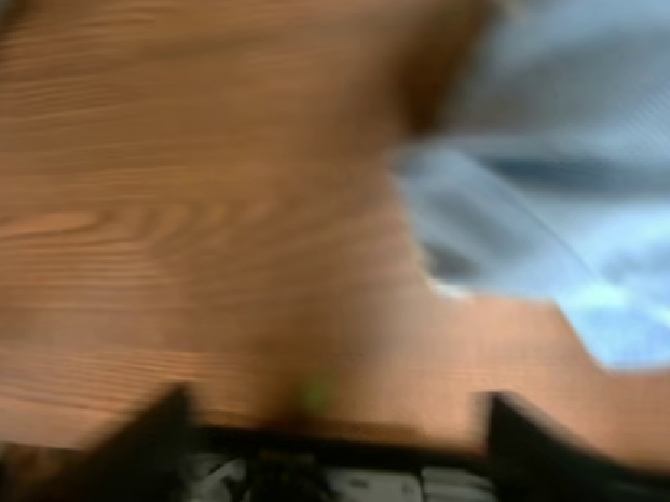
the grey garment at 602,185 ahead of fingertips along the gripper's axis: 139 millimetres
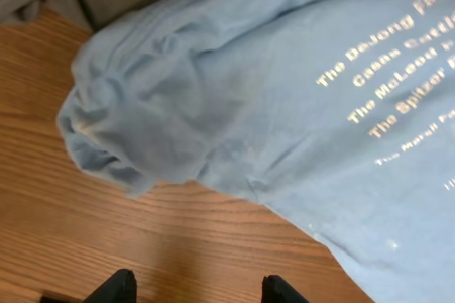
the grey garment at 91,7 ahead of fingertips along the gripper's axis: 128 millimetres
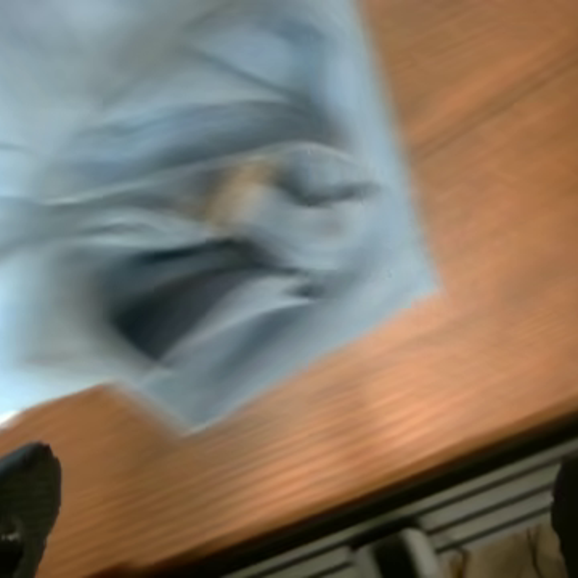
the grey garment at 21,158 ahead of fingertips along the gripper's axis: 136 millimetres
